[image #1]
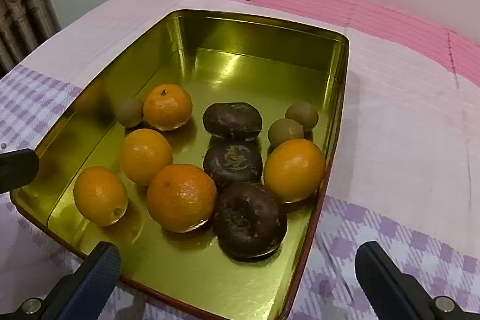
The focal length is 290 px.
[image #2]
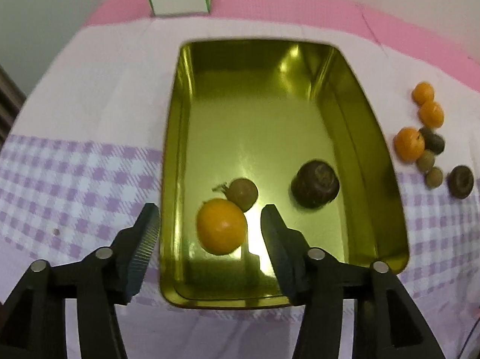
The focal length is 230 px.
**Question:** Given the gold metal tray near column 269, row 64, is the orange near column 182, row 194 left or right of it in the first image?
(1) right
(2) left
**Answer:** (2) left

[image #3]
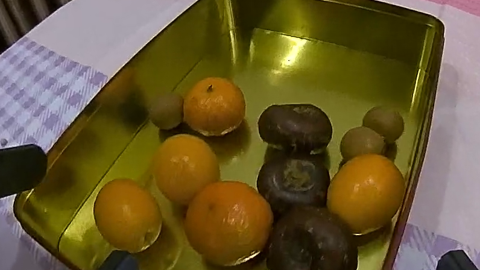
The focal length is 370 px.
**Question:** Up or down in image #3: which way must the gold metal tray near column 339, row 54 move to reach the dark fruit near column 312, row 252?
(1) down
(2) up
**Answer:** (1) down

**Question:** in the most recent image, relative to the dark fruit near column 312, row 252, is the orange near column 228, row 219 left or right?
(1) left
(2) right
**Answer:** (1) left

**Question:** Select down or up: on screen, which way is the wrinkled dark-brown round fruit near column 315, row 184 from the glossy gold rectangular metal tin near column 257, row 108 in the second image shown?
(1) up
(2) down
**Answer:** (2) down

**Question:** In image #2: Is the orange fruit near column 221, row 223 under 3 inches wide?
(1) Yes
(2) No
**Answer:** (1) Yes

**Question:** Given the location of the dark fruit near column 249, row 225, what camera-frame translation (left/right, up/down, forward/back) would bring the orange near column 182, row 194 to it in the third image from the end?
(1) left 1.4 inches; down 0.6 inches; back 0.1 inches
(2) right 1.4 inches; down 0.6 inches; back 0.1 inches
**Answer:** (2) right 1.4 inches; down 0.6 inches; back 0.1 inches

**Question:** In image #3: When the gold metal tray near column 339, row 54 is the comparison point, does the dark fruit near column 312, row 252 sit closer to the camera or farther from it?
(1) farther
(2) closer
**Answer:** (2) closer

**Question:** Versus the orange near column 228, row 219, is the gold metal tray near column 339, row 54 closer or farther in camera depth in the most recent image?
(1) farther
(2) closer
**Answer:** (1) farther

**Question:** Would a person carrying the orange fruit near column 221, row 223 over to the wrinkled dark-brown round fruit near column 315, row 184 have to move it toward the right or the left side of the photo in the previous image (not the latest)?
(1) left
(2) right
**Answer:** (2) right

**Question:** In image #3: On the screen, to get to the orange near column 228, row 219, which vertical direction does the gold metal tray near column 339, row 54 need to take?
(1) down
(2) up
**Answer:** (1) down

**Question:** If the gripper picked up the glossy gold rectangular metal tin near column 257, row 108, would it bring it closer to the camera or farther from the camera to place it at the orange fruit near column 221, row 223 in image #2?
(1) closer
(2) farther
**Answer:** (1) closer

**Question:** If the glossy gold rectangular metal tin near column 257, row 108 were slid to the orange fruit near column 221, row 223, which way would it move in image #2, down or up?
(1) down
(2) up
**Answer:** (1) down

